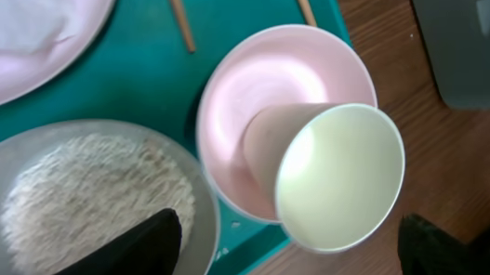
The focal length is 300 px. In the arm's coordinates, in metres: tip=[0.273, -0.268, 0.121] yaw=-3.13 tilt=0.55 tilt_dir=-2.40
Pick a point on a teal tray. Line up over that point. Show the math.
Teal tray: pixel (136, 79)
Spot straight below the gripper: (221, 158)
Offset right in the picture ≈ -0.046 m
Offset up in the picture ≈ 0.049 m
Picture right, in the arm's axes = (cos(yaw), sin(yaw)) = (cos(-3.13), sin(-3.13)) = (-1.000, -0.012)
Picture up, in the arm's axes = (-sin(yaw), cos(yaw)) = (0.012, -1.000)
Move = offset right × picture right + offset up × picture up = -0.046 × (-1.000, -0.012) + 0.049 × (0.012, -1.000) = (0.047, -0.048) m
Goal = tip + move = (0.273, -0.268) + (0.047, -0.048) = (0.320, -0.316) m
Length of the move = √(0.047² + (-0.048)²) = 0.067 m
Lined up before the move (within 0.02 m)? 0.067 ≥ 0.02, so no
